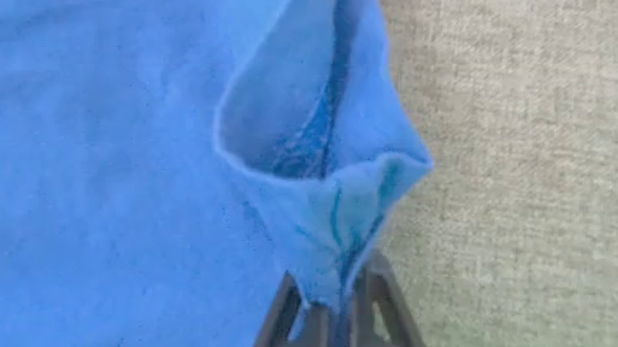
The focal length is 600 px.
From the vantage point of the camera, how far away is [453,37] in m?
0.125

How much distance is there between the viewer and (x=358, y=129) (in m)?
0.104

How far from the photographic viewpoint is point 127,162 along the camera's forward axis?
0.116m

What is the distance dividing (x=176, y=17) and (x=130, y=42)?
1.1 cm

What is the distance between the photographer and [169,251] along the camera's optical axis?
0.360 ft

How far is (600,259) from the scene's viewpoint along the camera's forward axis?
0.108 metres

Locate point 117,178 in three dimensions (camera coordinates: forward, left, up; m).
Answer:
(0.115, 0.036, -0.001)

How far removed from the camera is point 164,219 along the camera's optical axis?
0.366 ft

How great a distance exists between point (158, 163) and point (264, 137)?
0.076 feet

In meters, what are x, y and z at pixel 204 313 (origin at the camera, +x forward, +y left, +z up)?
(0.105, 0.018, -0.025)

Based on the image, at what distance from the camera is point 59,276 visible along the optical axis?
110mm

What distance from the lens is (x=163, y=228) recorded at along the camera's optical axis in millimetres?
111

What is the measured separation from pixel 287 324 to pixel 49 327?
0.048 metres

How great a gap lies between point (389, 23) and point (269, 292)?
2.46 inches

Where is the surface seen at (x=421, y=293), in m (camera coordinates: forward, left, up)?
(0.108, -0.021, -0.022)

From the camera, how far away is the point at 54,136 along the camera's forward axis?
0.119 metres

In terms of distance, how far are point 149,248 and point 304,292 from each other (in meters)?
0.034
